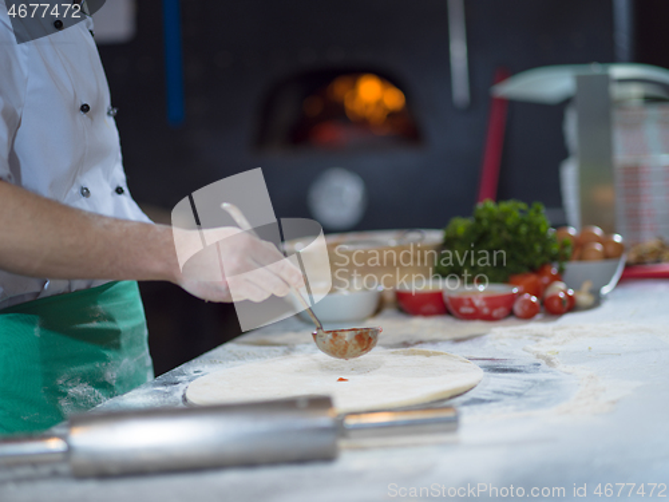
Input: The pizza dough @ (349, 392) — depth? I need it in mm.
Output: Roughly 886 mm.
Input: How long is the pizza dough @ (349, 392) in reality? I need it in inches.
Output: Probably 11.6 in.
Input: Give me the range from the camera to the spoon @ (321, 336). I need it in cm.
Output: Approximately 100.8 cm.
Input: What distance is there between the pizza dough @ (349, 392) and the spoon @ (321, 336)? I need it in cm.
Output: Straight line: 13.2 cm.
